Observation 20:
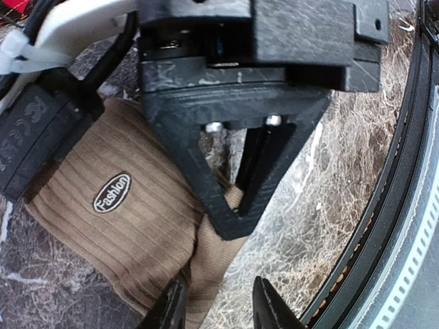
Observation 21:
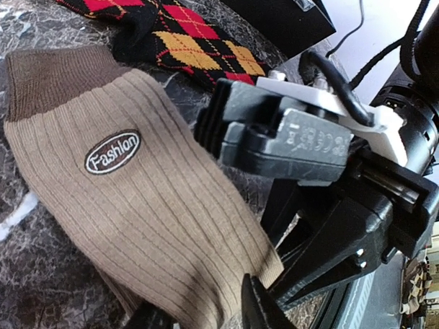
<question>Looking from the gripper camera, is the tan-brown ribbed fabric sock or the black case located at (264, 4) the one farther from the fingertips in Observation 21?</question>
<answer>black case</answer>
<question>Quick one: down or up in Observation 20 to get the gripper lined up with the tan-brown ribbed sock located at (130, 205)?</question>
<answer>up</answer>
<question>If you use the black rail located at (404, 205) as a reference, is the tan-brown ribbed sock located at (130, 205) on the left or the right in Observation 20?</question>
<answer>left</answer>
